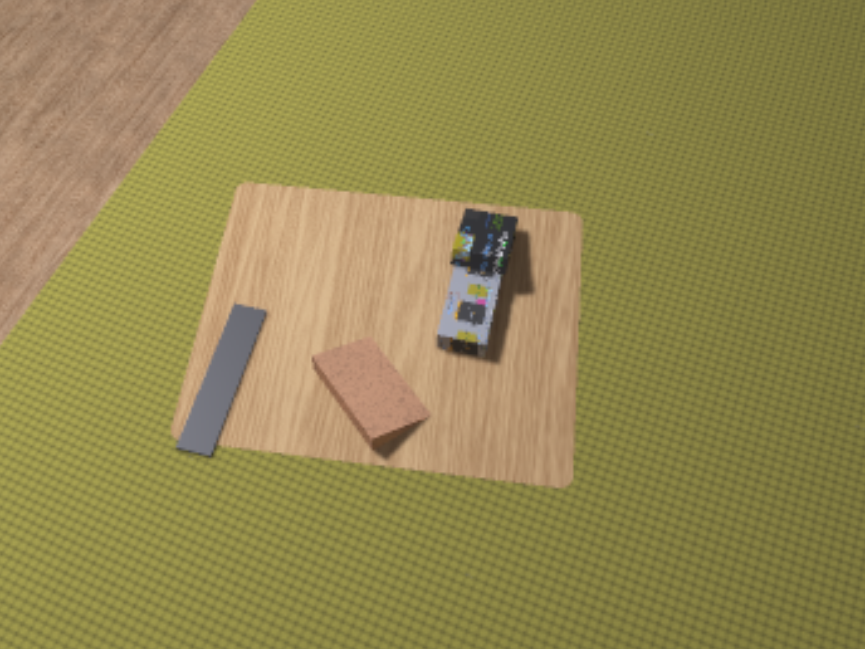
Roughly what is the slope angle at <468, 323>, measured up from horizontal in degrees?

0

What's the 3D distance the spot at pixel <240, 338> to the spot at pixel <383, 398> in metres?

0.144

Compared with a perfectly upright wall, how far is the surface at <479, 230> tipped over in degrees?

70

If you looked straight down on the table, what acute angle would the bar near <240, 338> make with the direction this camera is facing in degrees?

11

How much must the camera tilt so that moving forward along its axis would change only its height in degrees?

32

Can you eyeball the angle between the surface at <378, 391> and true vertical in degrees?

70

